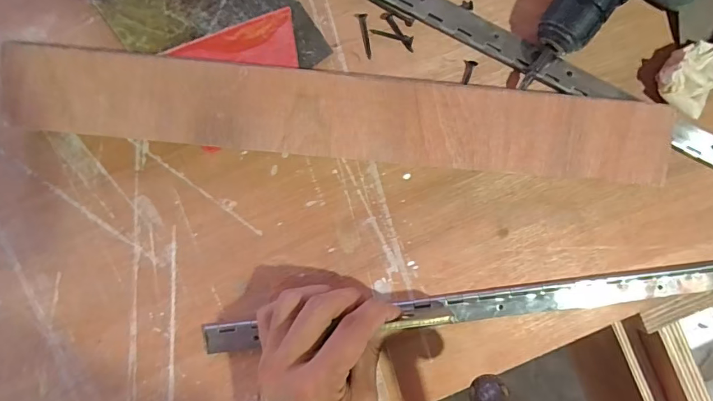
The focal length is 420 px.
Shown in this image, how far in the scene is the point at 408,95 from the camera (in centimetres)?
30.4

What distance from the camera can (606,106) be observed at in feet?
1.003

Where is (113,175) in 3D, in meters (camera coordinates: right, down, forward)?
(-0.189, -0.020, 0.326)

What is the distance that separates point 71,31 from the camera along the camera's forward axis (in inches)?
12.76

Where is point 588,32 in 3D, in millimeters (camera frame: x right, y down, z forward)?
(166, -120, 299)

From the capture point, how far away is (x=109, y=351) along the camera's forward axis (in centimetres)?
32.8

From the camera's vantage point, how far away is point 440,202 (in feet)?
1.088

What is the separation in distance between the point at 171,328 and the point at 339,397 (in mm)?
152

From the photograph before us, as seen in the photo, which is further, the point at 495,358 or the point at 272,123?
the point at 495,358

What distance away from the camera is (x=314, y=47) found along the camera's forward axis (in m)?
0.323

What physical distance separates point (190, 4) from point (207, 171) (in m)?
0.126

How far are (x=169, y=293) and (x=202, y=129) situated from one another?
5.18 inches

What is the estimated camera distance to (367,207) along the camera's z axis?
13.01 inches

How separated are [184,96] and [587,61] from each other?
0.311 m

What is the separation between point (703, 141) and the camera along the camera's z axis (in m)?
0.330

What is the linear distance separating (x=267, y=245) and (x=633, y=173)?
11.12 inches

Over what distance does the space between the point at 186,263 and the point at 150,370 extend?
88mm

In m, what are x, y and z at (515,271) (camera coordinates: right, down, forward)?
(0.127, 0.057, 0.333)

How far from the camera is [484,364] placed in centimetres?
33.6
